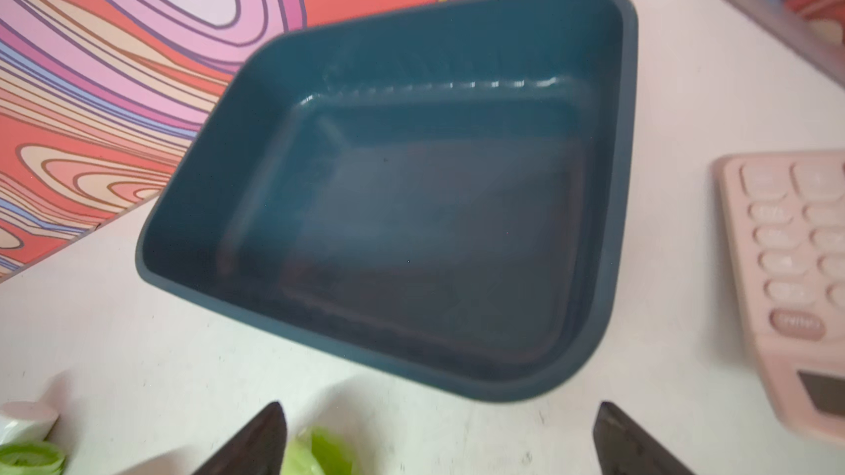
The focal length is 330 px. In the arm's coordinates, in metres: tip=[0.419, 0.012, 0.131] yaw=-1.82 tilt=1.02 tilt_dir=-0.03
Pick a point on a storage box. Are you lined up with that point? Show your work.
Storage box: pixel (416, 222)
Going straight down, the gripper lands at: (508, 429)
Gap right in the image ≈ -0.061 m
Gap up in the image ≈ 0.137 m
Image right, in the arm's axes = (cos(yaw), sin(yaw)) = (cos(-1.82), sin(-1.82)) = (-0.247, -0.969)
Image up, in the arm's axes = (-sin(yaw), cos(yaw)) = (0.969, -0.247)
Move = gap right × image right + gap up × image up = -0.061 × (-0.247, -0.969) + 0.137 × (0.969, -0.247) = (0.148, 0.025) m
Target = tip + move = (0.419, 0.012) + (0.148, 0.025) = (0.567, 0.037) m
Length of the move = √(0.148² + 0.025²) = 0.150 m
Lined up (within 0.02 m)? 0.150 ≥ 0.02, so no
